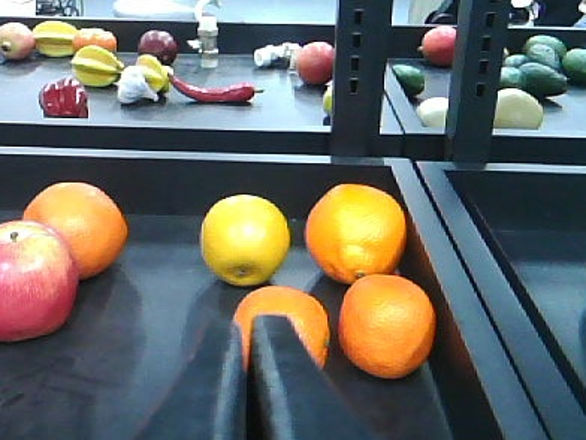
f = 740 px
Can the camera see the divider wall right now? Answer yes or no.
=> Yes
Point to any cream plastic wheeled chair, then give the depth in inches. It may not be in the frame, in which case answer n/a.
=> n/a
is there a red apple here
Answer yes or no.
=> Yes
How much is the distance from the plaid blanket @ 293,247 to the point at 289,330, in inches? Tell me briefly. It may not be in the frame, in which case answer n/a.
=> n/a
